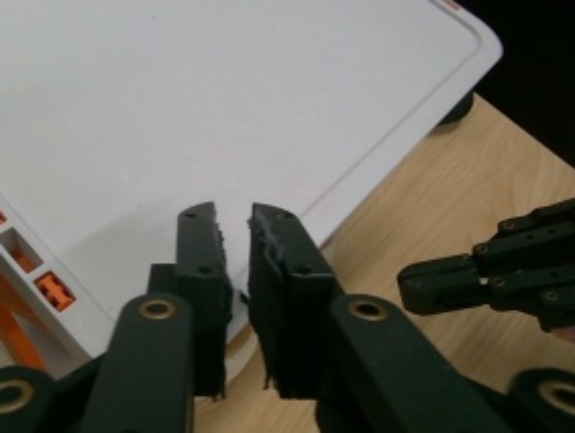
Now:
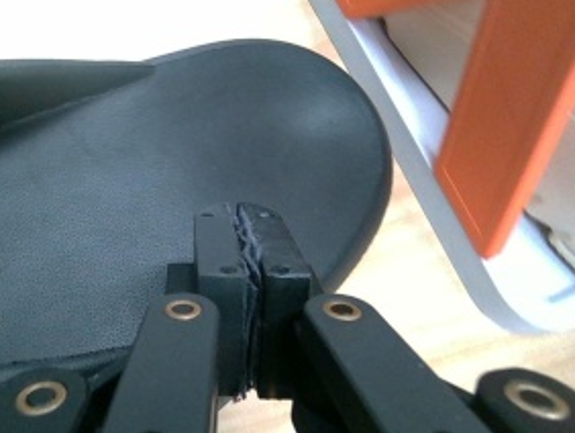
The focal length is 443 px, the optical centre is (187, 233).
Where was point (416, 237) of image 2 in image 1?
hidden
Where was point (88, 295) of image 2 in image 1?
out of view
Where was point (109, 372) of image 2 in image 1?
on the gripper
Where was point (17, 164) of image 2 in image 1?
out of view
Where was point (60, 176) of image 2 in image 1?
out of view
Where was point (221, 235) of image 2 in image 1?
moved
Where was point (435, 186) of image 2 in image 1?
hidden
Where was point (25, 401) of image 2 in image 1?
on the gripper
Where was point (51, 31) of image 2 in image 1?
out of view
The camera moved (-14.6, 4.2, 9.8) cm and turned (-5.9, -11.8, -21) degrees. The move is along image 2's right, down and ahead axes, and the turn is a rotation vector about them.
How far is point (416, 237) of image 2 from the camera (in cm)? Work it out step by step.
Same point in image 1: hidden, so can't triangulate
Estimated depth: about 16.5 cm
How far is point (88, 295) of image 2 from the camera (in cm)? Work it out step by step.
Same point in image 1: out of view, so can't triangulate
Estimated depth: about 11.1 cm
